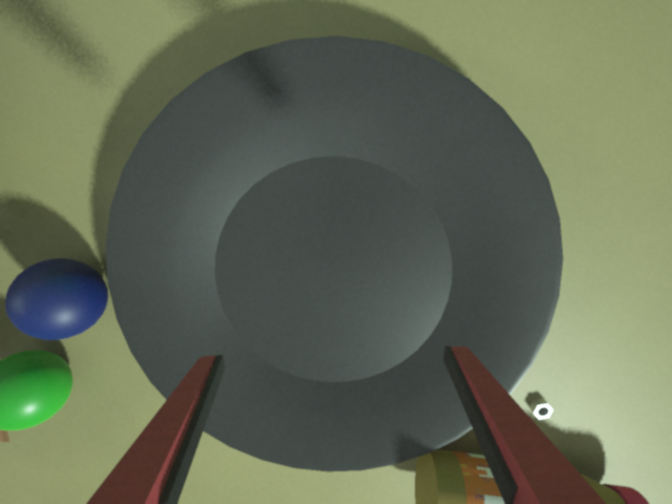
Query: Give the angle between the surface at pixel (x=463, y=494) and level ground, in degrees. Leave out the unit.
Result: 49
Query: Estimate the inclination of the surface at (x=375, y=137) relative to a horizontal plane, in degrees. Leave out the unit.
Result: 20
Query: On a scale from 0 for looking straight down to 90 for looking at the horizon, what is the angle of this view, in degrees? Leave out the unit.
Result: 15
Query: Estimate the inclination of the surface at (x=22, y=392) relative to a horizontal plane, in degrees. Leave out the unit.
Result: 48
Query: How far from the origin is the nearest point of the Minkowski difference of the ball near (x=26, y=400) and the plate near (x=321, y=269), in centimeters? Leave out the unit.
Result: 4
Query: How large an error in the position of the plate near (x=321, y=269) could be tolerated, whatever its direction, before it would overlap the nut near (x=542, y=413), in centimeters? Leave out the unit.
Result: 3
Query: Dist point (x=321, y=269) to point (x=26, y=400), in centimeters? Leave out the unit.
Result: 16
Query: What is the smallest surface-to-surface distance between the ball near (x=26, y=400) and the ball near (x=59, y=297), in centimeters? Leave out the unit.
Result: 2
